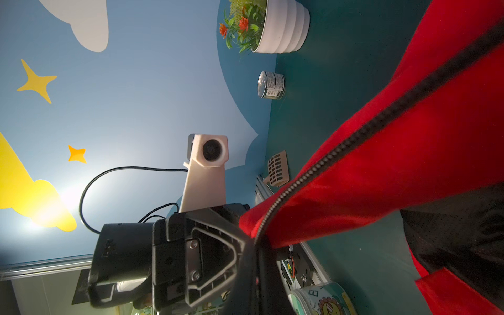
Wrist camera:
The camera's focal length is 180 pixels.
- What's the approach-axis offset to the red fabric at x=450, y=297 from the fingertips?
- 5 mm
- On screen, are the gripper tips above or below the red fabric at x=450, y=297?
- above
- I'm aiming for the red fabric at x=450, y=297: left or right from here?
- right
